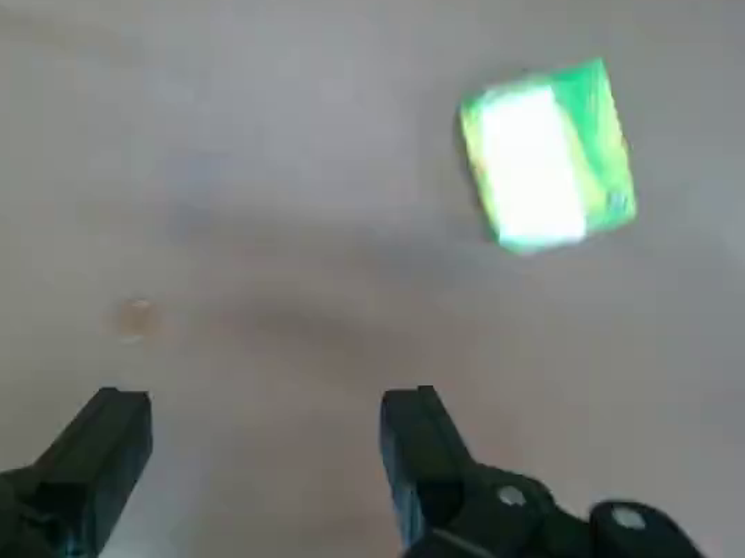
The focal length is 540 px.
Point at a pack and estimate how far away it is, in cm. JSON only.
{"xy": [546, 155], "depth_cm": 41.4}
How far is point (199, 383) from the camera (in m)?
0.490
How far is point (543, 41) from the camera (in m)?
0.456
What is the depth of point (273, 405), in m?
0.493
